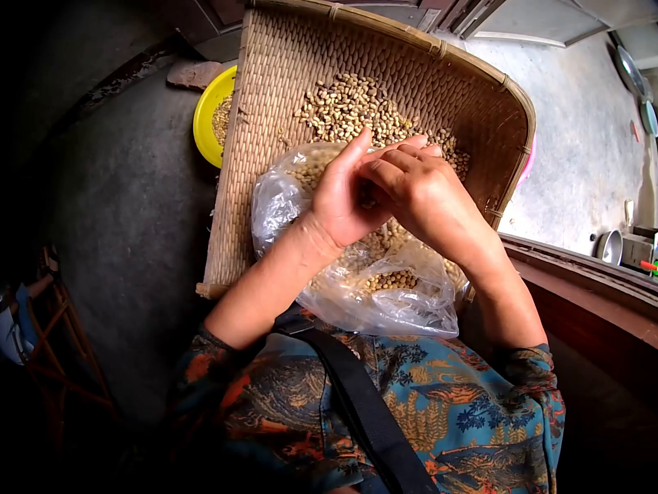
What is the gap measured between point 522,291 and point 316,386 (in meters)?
0.237

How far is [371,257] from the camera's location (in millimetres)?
323

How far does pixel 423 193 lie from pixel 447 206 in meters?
0.025

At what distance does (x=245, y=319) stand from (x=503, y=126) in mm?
424

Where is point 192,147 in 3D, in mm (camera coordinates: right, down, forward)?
(-519, -364, 797)

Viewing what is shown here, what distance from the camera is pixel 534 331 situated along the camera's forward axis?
8.66 inches

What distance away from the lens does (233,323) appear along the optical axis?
0.266 meters

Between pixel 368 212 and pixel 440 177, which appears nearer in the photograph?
pixel 440 177

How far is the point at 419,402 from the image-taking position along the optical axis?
17.3cm

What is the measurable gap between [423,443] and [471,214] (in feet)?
0.656

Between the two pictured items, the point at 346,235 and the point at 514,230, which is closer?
the point at 346,235

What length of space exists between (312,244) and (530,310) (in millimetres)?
268

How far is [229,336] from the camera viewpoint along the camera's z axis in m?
0.266

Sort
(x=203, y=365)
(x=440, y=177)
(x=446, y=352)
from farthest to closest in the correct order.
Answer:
(x=203, y=365) > (x=446, y=352) > (x=440, y=177)

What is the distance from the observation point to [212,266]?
36.3cm

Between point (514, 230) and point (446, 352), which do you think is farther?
point (514, 230)

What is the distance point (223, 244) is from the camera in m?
0.368

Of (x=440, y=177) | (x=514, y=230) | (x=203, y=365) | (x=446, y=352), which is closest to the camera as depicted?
(x=440, y=177)

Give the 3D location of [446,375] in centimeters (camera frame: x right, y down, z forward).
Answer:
(9.9, 11.2, 18.1)

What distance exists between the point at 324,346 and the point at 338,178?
157 millimetres

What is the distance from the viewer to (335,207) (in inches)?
9.64

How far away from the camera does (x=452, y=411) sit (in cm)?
15.7

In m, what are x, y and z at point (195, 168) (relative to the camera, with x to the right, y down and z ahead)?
(-0.507, -0.287, 0.826)
